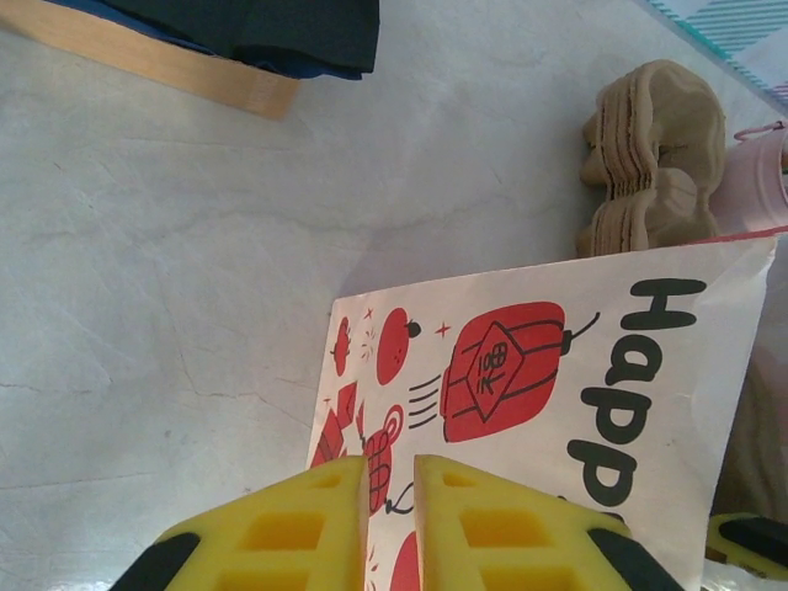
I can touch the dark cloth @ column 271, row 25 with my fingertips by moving 6.5 cm left, 9.1 cm up and 24.1 cm forward.
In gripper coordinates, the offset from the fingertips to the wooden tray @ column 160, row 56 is 12.6 cm left, 7.6 cm up and 23.1 cm forward.
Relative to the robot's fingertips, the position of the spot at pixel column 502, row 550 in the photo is lower.
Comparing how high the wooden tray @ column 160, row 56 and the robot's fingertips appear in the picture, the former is higher.
